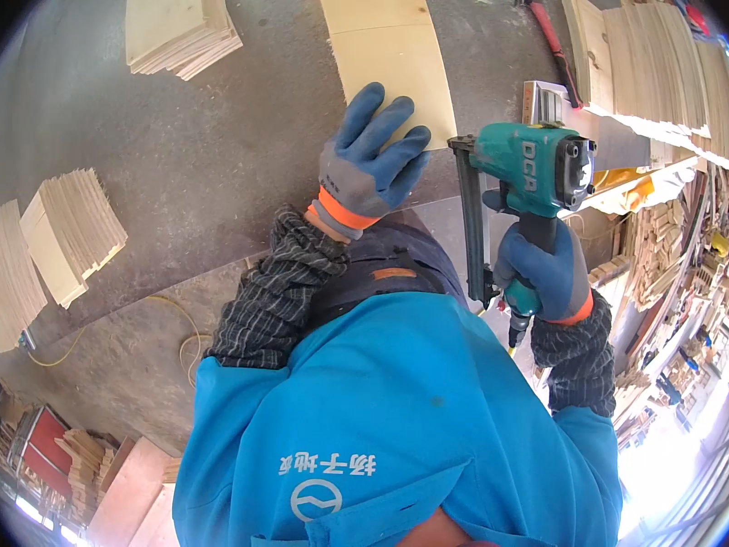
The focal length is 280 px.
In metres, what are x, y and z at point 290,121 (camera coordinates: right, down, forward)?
(-0.126, -0.255, 0.410)

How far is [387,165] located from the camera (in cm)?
25.8

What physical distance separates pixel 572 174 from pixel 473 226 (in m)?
0.158

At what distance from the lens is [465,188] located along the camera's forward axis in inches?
10.94

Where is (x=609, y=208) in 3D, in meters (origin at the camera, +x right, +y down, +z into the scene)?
(1.495, -0.416, 1.194)

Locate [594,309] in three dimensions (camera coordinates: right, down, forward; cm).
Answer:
(22.7, 3.5, 20.6)

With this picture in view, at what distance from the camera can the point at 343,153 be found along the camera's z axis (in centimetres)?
26.3

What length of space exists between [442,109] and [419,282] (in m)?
0.232

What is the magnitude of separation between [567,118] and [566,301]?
1.781 ft

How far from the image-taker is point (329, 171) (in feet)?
0.921

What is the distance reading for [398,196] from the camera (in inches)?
11.83

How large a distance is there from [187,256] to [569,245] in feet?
2.007

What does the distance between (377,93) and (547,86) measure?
46.3 centimetres

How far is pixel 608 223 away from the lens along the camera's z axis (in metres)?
1.575

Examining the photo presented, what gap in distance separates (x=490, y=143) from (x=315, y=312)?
28.7cm

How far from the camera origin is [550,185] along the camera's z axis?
0.160 metres

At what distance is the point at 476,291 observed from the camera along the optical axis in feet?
1.146

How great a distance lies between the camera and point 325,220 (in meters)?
0.320
